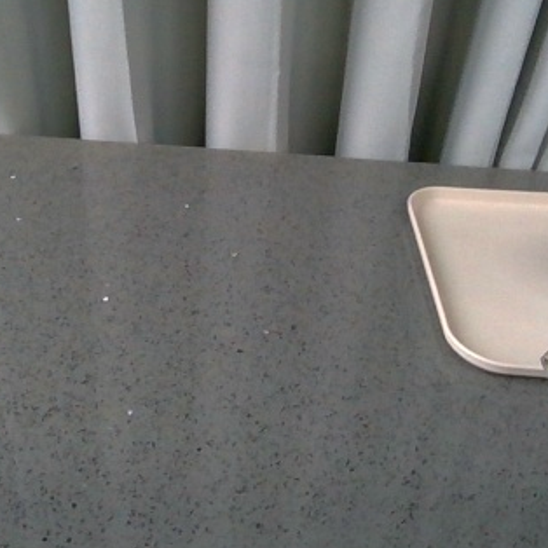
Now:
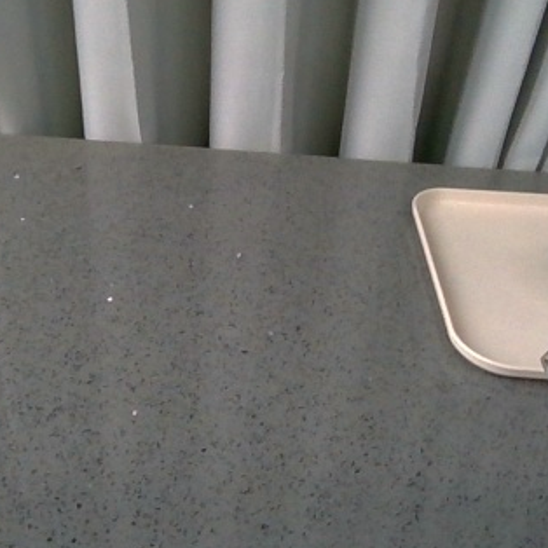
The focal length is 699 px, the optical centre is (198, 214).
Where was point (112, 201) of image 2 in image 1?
[108, 201]
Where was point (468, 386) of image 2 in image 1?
[463, 384]
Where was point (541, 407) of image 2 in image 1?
[536, 405]
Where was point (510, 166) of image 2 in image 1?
[506, 165]
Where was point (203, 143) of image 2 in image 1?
[199, 143]
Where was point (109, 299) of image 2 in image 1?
[104, 299]
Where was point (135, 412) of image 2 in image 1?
[130, 412]
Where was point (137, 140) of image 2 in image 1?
[133, 140]
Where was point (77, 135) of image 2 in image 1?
[73, 135]
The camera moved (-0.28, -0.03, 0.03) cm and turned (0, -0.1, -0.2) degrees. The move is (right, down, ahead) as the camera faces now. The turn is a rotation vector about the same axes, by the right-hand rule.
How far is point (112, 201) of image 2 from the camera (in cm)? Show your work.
Same point in image 1: (108, 201)
Lens distortion: small
Corrected for the turn = (108, 201) rotated by (0, 0.1, 0.2) degrees = (109, 201)
Shift in x = 109 − 112 = -3 px, too small to triangulate
Depth ≈ 60.9 cm
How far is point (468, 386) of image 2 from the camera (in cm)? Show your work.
Same point in image 1: (463, 384)
Lens distortion: small
Corrected for the turn = (463, 384) rotated by (0, 0.1, 0.2) degrees = (464, 385)
Shift in x = 464 − 468 = -4 px, too small to triangulate
Depth ≈ 42.2 cm
